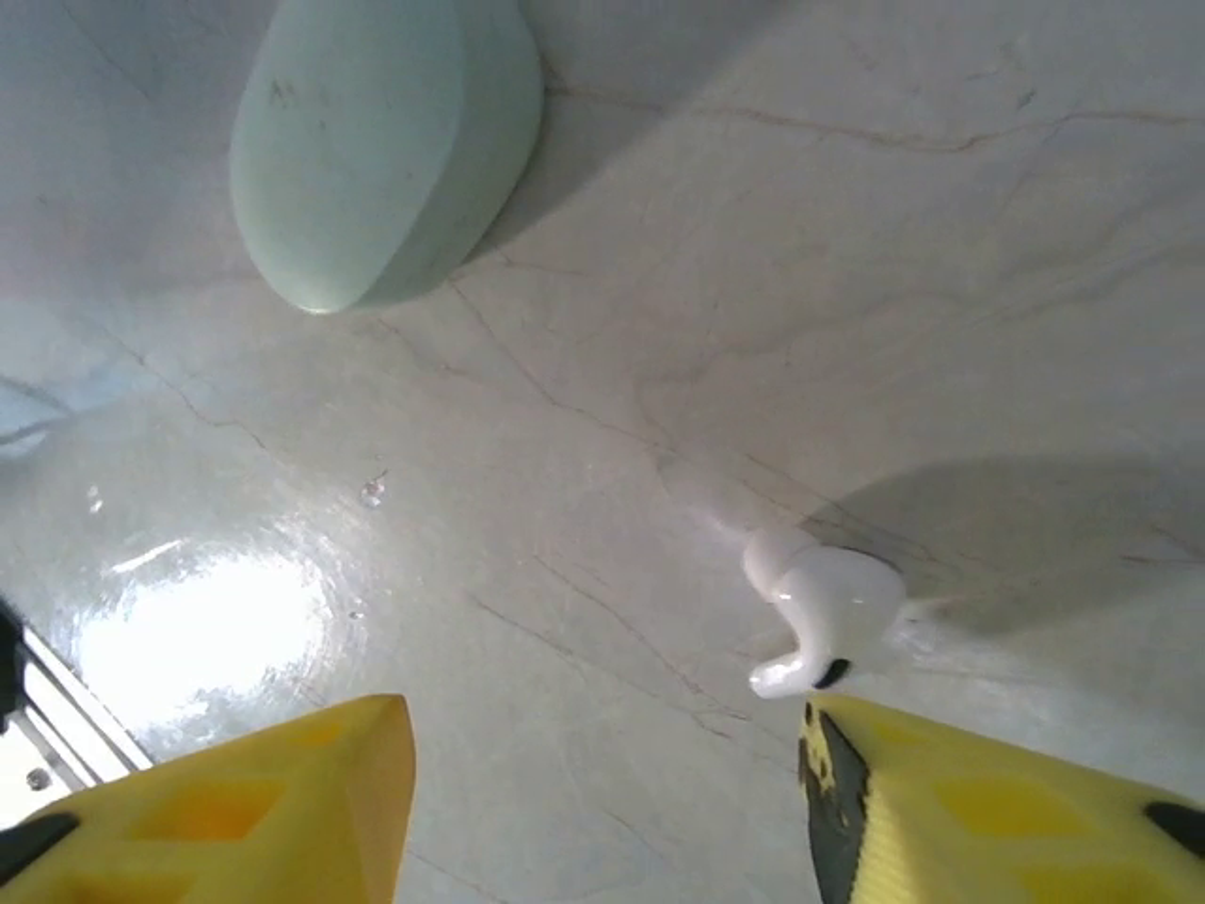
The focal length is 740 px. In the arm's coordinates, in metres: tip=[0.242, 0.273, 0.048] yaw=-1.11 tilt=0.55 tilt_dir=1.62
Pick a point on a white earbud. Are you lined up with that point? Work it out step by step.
White earbud: pixel (838, 597)
Where the gripper would land: (718, 609)
Offset right in the image ≈ 0.021 m
Offset up in the image ≈ 0.008 m
Image right, in the arm's axes = (cos(yaw), sin(yaw)) = (cos(-1.11), sin(-1.11)) = (0.445, -0.896)
Image up, in the arm's axes = (-sin(yaw), cos(yaw)) = (0.896, 0.445)
Move = offset right * image right + offset up * image up = 0.021 * (0.445, -0.896) + 0.008 * (0.896, 0.445) = (0.017, -0.015) m
Target = tip + move = (0.242, 0.273) + (0.017, -0.015) = (0.259, 0.258) m
Length of the move = sqrt(0.017^2 + (-0.015)^2) = 0.023 m
Lined up (within 0.02 m)? 0.023 >= 0.02, so no
